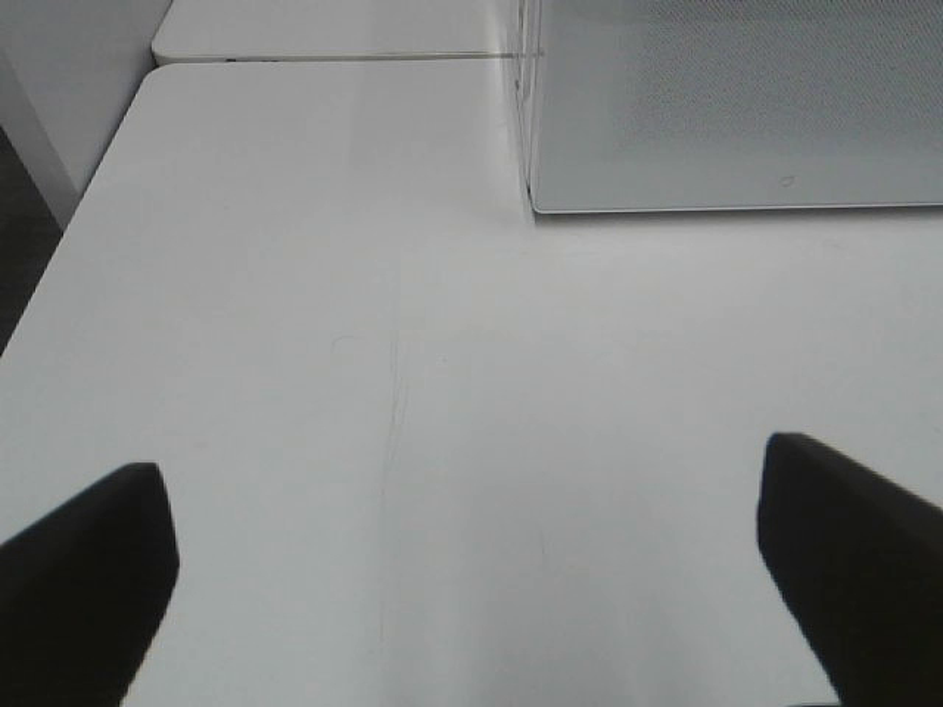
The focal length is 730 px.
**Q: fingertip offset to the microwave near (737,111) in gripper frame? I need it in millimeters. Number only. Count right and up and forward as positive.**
[176, 32, 379]

